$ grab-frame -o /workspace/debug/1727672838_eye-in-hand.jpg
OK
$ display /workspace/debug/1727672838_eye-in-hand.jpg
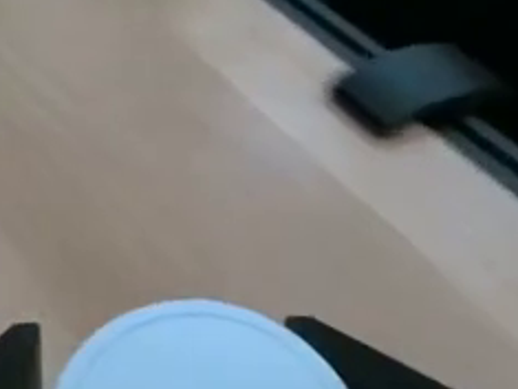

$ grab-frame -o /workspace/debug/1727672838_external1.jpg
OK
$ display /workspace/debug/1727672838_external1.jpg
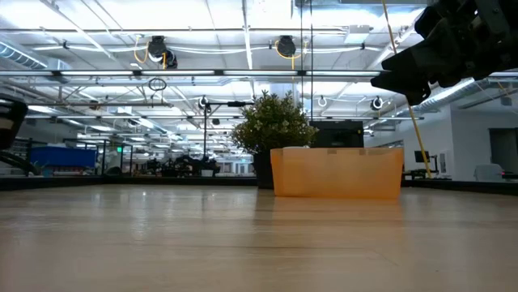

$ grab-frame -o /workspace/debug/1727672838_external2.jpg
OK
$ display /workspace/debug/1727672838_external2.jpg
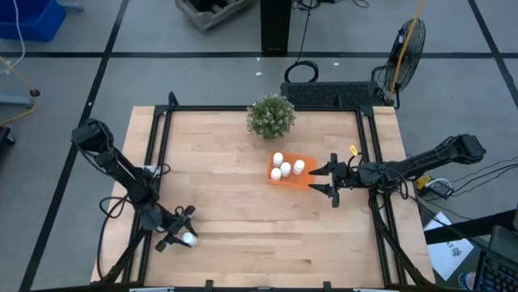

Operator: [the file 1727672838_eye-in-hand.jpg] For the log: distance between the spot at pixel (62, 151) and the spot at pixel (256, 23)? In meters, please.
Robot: 0.107 meters.
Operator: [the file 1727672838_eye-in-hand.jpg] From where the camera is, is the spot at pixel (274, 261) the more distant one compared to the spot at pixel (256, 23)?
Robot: Nope.
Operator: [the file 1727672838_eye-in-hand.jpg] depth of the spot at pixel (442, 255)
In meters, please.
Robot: 0.223 meters.
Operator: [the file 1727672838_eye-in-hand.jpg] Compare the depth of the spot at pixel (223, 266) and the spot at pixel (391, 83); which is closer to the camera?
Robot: The spot at pixel (223, 266).
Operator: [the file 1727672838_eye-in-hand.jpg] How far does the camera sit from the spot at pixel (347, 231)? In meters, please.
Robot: 0.220 meters.
